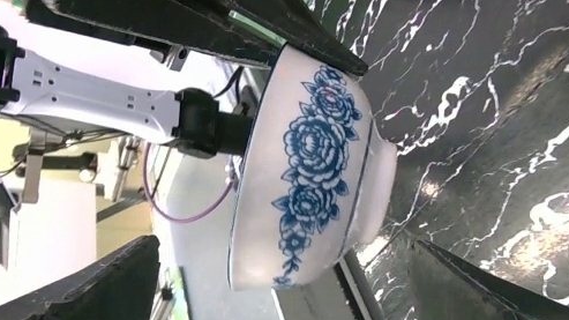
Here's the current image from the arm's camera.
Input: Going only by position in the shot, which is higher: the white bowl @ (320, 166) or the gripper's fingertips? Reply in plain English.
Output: In the shot, the white bowl @ (320, 166) appears higher than the gripper's fingertips.
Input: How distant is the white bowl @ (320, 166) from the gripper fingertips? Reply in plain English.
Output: The straight-line distance between the gripper tips and the white bowl is 1.3 inches.
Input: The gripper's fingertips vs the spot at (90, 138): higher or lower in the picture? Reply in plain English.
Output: The gripper's fingertips are lower in the picture.
